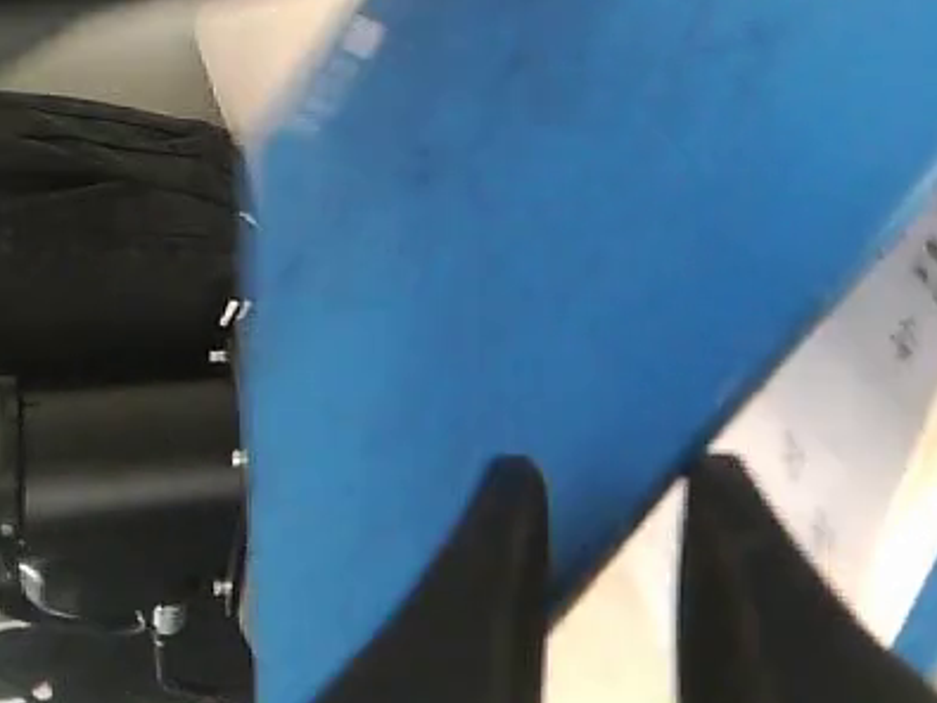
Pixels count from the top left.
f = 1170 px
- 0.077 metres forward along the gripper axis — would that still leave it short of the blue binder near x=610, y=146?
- no
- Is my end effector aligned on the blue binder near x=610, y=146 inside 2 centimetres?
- no
